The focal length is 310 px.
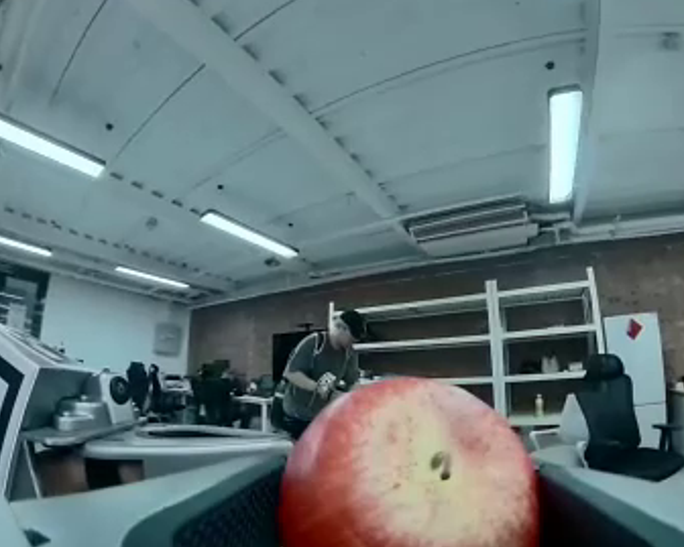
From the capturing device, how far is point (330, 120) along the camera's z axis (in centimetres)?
199.8

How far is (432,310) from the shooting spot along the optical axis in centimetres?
307.3

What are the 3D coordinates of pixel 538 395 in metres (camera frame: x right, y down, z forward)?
(1.587, 0.998, 2.047)

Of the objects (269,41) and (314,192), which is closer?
(269,41)

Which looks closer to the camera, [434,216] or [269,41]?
[269,41]

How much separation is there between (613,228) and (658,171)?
0.679 metres

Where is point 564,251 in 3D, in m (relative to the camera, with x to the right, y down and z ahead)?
(2.258, -0.289, 2.632)

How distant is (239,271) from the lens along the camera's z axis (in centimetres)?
457.7

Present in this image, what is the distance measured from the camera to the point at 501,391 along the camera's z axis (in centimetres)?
216.2

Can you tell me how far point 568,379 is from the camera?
83.27 inches

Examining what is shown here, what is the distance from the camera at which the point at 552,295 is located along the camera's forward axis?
2427 mm

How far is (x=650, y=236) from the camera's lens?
7.001 feet

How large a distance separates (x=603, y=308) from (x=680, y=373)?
3.282ft

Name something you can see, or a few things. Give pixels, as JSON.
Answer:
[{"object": "apple", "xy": [410, 503]}]

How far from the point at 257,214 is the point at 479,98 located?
2289mm

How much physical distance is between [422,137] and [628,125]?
57.95 inches

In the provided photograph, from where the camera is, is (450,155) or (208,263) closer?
(450,155)

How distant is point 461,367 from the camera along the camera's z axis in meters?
2.772
